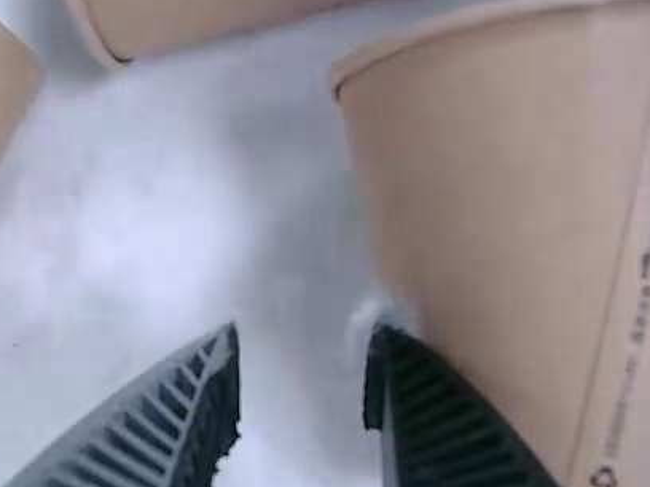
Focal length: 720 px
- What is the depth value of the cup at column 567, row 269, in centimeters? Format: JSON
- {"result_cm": 11.1}
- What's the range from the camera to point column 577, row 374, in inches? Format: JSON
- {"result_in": 4.4}
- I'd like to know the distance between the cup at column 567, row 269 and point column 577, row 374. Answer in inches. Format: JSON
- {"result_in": 0.6}
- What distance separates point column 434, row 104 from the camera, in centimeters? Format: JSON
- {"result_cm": 11.4}
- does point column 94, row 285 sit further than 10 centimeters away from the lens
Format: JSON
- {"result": true}
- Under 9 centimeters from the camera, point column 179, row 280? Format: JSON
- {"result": false}
